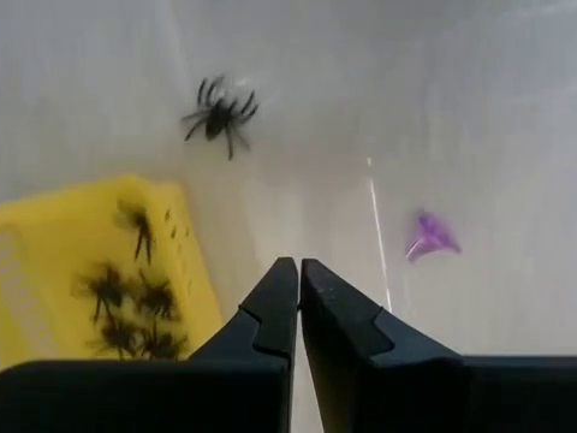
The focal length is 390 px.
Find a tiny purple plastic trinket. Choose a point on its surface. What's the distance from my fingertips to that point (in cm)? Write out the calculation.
Where the fingertips would meet: pixel (305, 280), depth ~ 10.9 cm
Tiny purple plastic trinket: pixel (427, 235), depth ~ 17.7 cm
Forward = object depth - fingertip depth = 17.7 - 10.9 = 6.8 cm
Right of the fingertips ~ 6.2 cm
Down from the fingertips ~ -0.9 cm
Distance = sqrt(forward**2 + right**2 + down**2) = sqrt(6.8**2 + 6.2**2 + (-0.9)**2) = 9.2 cm
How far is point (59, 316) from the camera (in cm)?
20.1
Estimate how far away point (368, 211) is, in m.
0.18
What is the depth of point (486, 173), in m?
0.17
